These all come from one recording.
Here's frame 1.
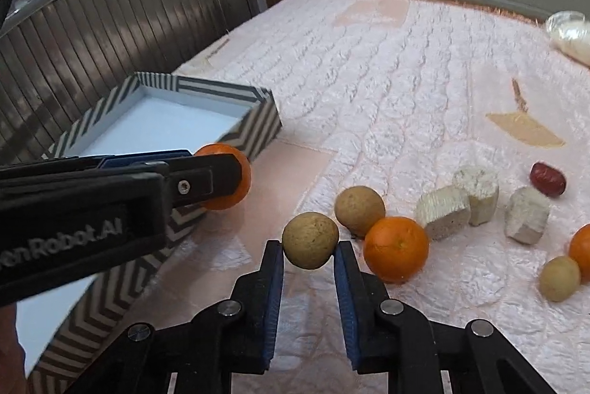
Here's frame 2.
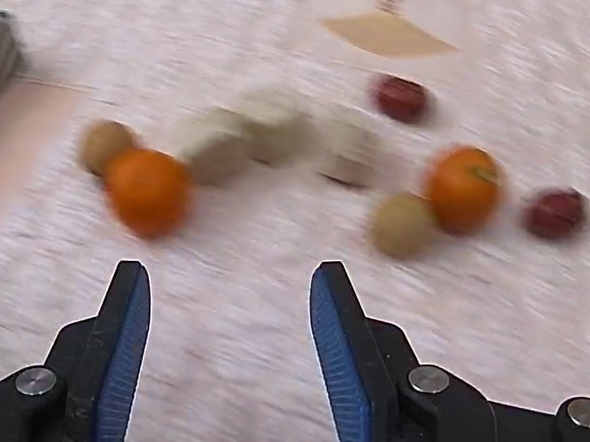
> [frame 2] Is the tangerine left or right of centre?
left
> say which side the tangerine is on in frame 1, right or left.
right
